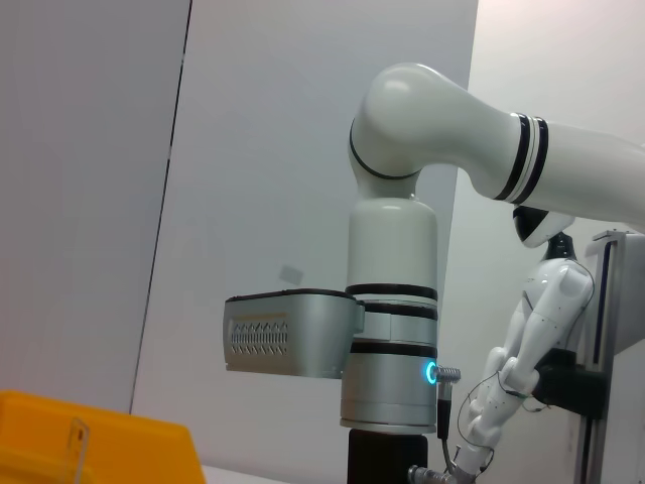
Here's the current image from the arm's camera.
Of the point at x=167, y=322 and the point at x=63, y=315, the more distant from the viewpoint is the point at x=167, y=322.
The photo places the point at x=447, y=171 at a depth of 2.6 ft.
The camera's distance to the point at x=567, y=428 comes out to 6.4 ft.
The distance from the camera to the point at x=463, y=291 is 8.1 ft.
Of the pair the point at x=486, y=74 and the point at x=468, y=446, the one farther out is the point at x=486, y=74.
